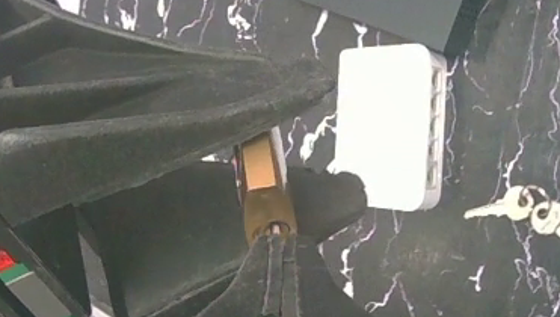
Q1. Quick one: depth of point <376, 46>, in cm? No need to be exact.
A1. 45 centimeters

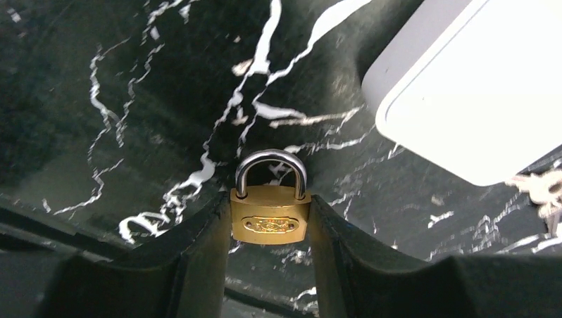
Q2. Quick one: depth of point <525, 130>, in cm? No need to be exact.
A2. 11 centimeters

